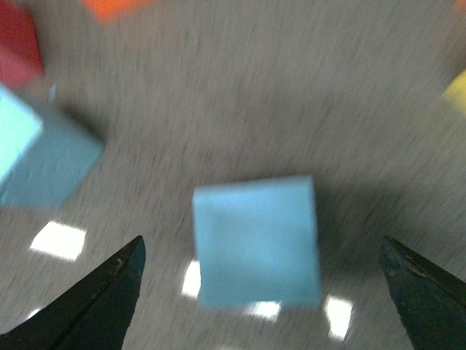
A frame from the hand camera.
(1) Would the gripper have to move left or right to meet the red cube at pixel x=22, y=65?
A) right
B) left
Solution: B)
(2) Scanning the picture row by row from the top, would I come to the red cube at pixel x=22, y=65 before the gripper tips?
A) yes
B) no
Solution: A)
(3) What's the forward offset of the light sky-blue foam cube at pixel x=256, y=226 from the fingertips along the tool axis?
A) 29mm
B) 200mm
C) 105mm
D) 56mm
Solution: A)
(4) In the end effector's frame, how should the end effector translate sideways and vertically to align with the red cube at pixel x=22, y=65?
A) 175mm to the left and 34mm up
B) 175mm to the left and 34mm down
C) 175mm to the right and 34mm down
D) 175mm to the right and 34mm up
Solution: A)
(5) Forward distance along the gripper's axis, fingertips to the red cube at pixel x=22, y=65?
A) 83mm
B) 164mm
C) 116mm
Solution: B)
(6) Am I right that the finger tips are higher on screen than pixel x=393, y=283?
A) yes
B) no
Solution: A)
